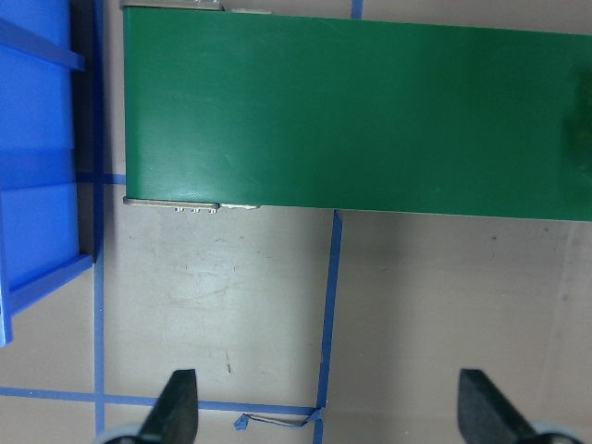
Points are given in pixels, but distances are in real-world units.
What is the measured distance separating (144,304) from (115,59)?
0.244 meters

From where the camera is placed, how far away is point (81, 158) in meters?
0.420

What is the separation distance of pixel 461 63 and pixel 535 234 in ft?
0.660

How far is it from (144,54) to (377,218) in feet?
0.843

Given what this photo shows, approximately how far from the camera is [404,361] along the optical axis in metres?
0.460

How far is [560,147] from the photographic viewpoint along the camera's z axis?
0.355m

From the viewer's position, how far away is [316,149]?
0.353 metres

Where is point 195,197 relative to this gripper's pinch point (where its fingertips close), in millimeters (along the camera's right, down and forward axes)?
(-98, -79, 198)

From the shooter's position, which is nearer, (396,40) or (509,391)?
(396,40)

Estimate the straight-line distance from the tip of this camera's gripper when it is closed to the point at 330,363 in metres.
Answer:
0.314

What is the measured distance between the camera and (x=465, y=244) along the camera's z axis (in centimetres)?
43.8

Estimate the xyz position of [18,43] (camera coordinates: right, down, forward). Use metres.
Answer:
(-0.200, -0.129, 0.305)

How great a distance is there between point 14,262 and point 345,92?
287 millimetres

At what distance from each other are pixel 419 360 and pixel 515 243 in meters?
0.158

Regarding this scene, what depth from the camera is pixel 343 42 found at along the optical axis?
339 millimetres

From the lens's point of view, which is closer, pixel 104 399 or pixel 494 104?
pixel 494 104

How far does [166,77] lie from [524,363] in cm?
45.5

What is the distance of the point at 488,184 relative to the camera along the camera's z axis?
36.0cm

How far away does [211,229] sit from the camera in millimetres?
434

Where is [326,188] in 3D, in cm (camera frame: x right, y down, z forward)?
(2.4, -3.0, 35.9)

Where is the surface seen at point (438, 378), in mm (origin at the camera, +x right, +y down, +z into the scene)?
(152, 168, 464)

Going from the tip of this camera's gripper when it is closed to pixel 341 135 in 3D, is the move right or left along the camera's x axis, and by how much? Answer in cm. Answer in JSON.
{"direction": "right", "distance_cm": 2.3}

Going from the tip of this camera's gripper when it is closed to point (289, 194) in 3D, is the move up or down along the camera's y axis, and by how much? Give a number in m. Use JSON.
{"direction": "up", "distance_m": 0.082}

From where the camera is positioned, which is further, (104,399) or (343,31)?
(104,399)

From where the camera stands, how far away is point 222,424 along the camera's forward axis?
1.545 ft
